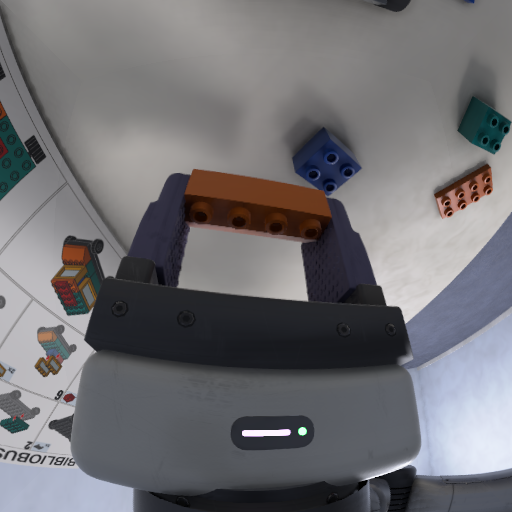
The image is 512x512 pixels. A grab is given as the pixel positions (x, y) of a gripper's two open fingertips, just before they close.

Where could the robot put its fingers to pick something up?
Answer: [[460, 171], [467, 208]]

